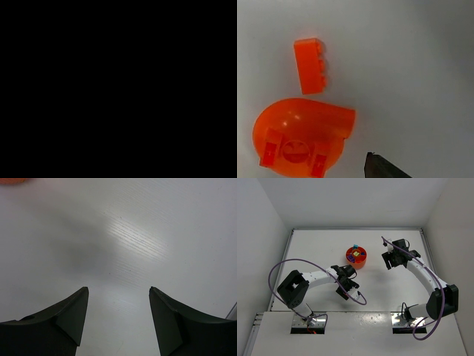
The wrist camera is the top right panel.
the studded brick at pixel (x=310, y=65) real-world length: 25 mm
the studded brick at pixel (x=310, y=65) camera distance: 150 mm
width (the studded brick at pixel (x=310, y=65)): 13 mm
